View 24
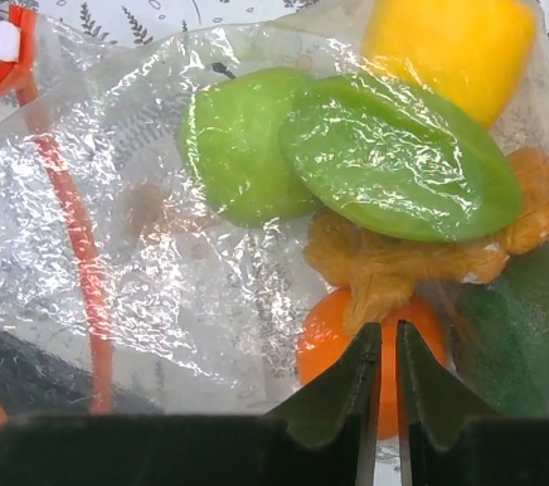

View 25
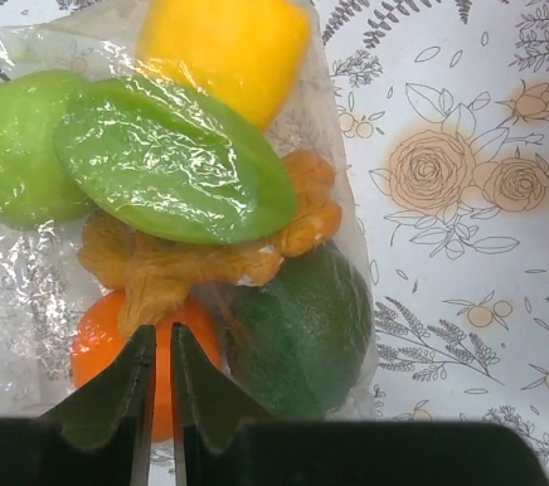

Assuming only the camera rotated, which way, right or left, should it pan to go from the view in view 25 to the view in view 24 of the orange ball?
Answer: Left.
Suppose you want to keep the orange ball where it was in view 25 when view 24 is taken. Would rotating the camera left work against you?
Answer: Yes.
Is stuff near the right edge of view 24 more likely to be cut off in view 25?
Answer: No.
